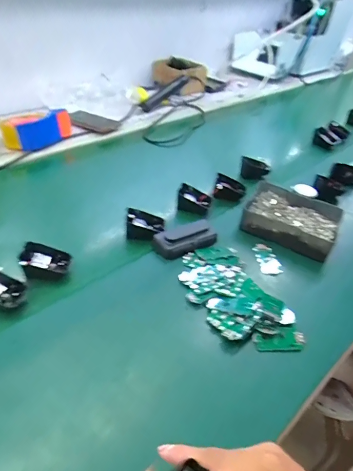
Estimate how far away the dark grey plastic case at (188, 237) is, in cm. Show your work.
Opposite edges: (155, 251), (213, 229)
Actual span ~ 10.0 cm
Apparent span = sqrt((213 - 155)**2 + (251 - 229)**2) = 62 px
Focal length ~ 360 px
Depth = focal length * actual span / apparent span = 360 * 10.0 / 62 = 58.1 cm
